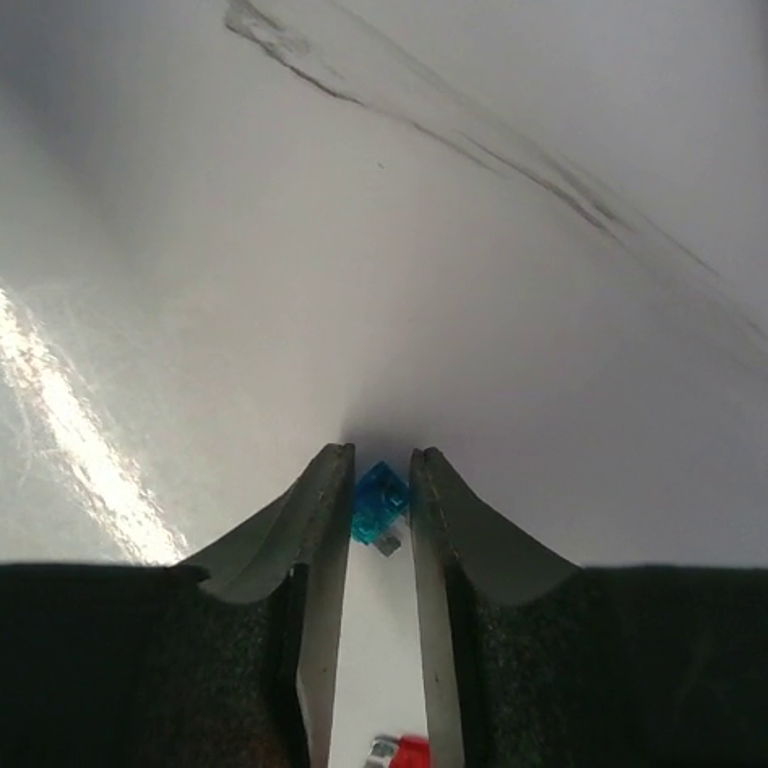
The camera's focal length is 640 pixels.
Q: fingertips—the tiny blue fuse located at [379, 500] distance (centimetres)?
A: 1.0 centimetres.
